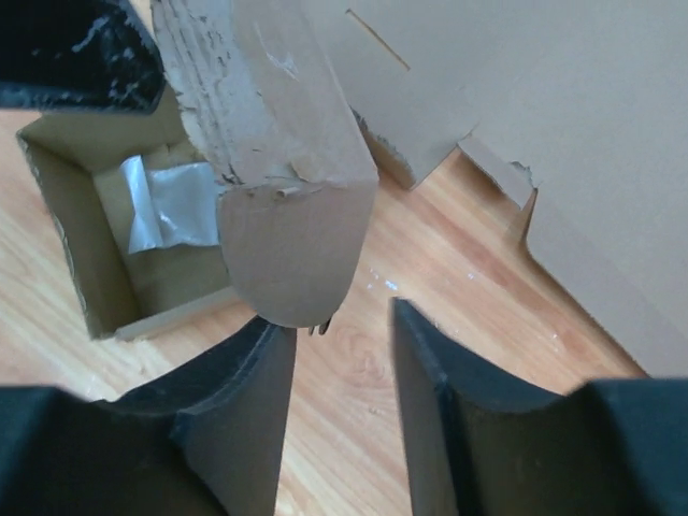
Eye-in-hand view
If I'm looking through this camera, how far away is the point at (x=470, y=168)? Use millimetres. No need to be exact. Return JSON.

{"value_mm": 313}

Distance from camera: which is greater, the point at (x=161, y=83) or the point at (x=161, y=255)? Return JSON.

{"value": "point at (x=161, y=255)"}

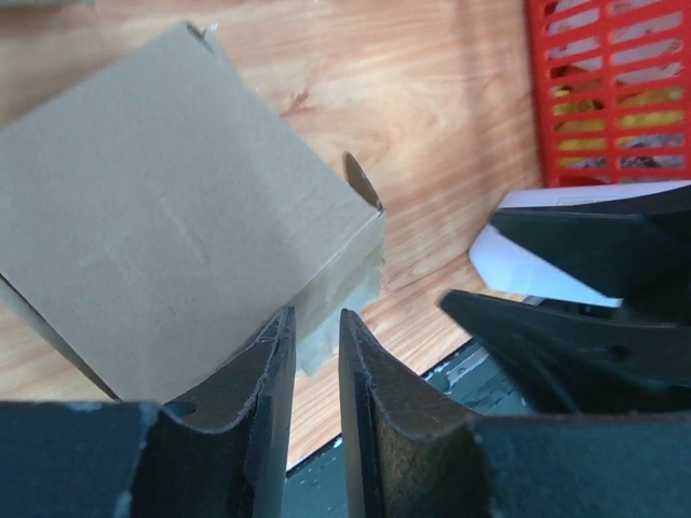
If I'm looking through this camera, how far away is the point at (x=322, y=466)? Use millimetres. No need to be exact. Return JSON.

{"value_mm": 293}

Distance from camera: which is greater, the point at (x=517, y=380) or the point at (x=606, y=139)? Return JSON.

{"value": "point at (x=606, y=139)"}

